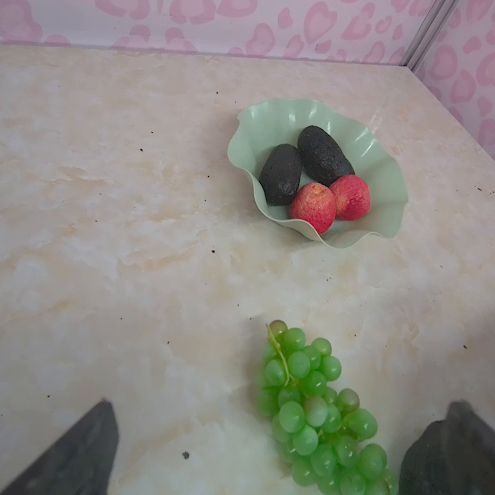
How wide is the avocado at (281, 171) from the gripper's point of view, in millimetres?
45 mm

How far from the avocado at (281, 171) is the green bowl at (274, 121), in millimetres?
85 mm

